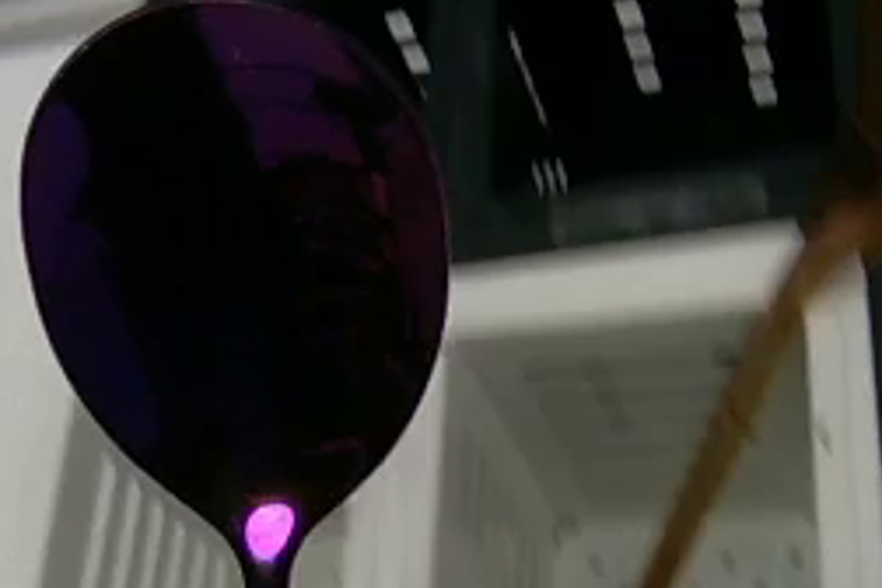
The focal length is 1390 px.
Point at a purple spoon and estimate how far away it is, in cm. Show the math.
Pixel: (236, 271)
Endpoints: (94, 35), (387, 449)
Apparent size = √((387 − 94)² + (449 − 35)²) = 507 px
True size ≈ 4.7 cm
Depth = focal length × true size ÷ apparent size = 1390 × 4.7 ÷ 507 = 12.9 cm
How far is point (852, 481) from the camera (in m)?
0.247
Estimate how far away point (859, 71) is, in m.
0.279
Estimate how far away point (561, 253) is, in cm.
29.0
